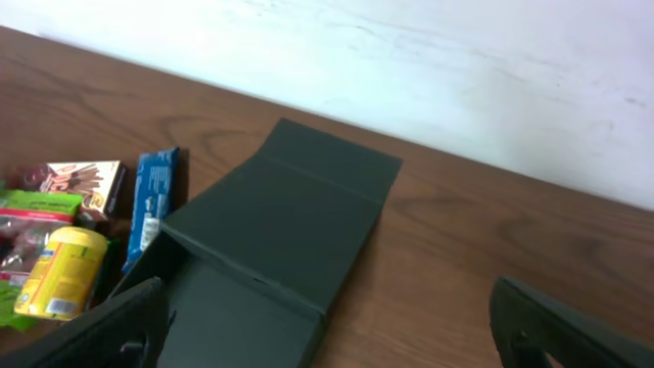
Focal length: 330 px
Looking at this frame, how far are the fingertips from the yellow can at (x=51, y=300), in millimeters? The distance separating the yellow can at (x=51, y=300) from the fingertips is 389 mm.
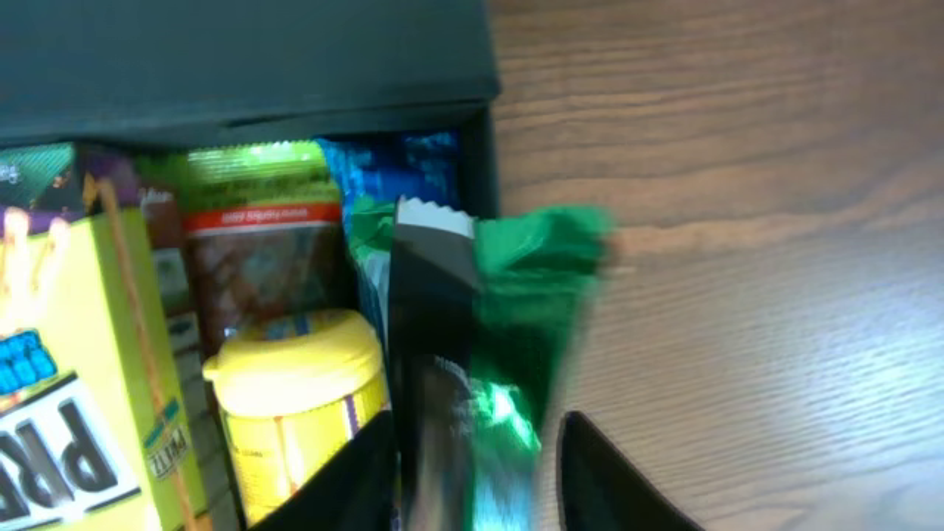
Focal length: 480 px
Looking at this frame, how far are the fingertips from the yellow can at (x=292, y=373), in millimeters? The distance separating the yellow can at (x=292, y=373) from the fingertips is 80 mm.
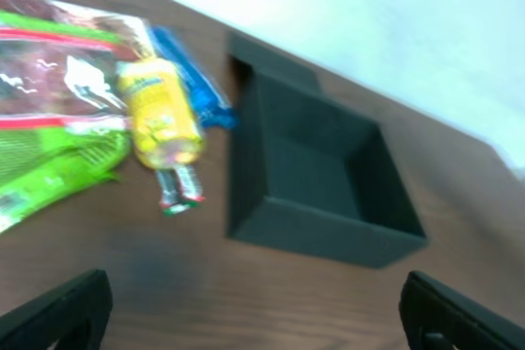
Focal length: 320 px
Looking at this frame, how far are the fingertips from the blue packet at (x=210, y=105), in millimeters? The distance separating the blue packet at (x=210, y=105) from the fingertips is 286 mm.
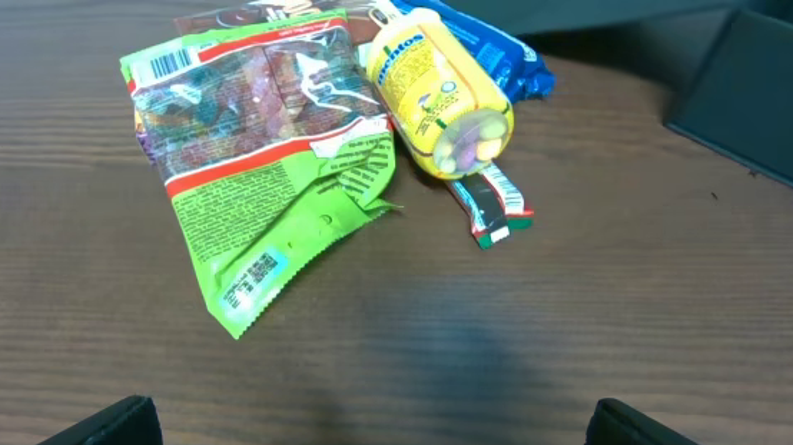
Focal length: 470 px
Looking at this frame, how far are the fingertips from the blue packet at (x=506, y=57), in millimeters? The distance separating the blue packet at (x=506, y=57) from the fingertips is 286 mm.
